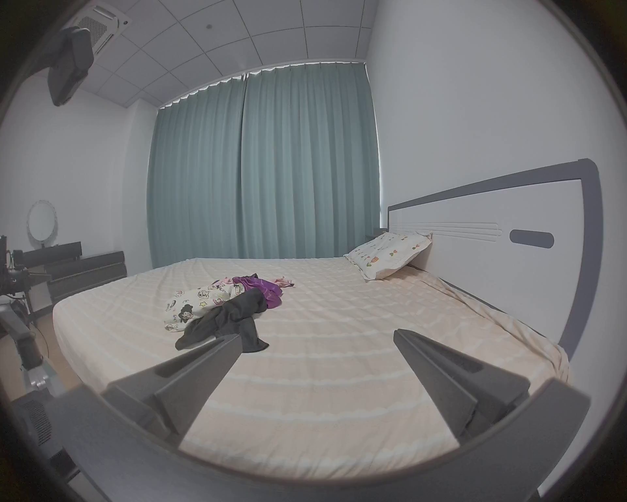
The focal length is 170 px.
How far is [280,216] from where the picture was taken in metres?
1.821

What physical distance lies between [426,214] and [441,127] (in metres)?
0.470

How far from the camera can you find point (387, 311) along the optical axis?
52.7 cm

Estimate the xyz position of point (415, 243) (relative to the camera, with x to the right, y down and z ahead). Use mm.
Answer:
(558, -39, 834)

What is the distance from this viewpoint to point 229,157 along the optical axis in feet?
5.750

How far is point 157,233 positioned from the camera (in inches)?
77.68

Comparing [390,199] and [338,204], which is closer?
[390,199]

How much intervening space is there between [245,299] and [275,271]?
573 millimetres

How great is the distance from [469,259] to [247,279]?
927 millimetres

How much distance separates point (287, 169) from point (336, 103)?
1.012m

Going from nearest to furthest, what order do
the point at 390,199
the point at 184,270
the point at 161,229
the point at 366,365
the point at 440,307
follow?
the point at 366,365, the point at 440,307, the point at 184,270, the point at 390,199, the point at 161,229

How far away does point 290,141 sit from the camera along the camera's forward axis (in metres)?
1.692

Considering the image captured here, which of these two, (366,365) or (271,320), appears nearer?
(366,365)

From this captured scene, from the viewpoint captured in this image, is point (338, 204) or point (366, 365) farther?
point (338, 204)

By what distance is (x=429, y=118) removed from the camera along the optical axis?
0.670m

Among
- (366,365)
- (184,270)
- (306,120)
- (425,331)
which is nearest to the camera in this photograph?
(366,365)

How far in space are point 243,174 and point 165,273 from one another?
1.326 metres

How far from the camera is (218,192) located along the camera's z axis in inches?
71.80

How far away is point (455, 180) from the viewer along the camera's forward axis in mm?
579

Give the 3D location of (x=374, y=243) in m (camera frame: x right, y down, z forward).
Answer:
(0.488, -0.057, 1.290)

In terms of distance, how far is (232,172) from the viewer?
69.88 inches

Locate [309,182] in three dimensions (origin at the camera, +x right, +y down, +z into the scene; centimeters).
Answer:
(-4.1, -73.5, 175.1)

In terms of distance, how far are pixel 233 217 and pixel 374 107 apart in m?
2.092
